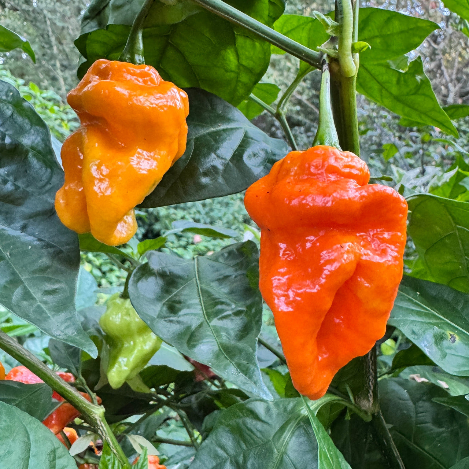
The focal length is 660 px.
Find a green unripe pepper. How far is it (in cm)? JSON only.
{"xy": [126, 341], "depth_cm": 23.0}
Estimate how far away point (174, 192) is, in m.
0.200
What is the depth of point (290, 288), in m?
0.173
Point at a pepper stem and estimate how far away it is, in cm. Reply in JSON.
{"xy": [326, 113], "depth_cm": 18.2}
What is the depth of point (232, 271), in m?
0.208
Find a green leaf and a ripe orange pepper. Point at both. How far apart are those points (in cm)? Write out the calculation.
Green leaf: pixel (206, 308), depth ≈ 19.4 cm
Ripe orange pepper: pixel (327, 259), depth ≈ 17.0 cm
Difference in the image plane ≈ 3.6 cm
Depth difference = 19.4 - 17.0 = 2.4 cm
Straight-line distance = √(difference in the image plane² + depth difference²) = √(3.6² + 2.4²) = 4.3 cm
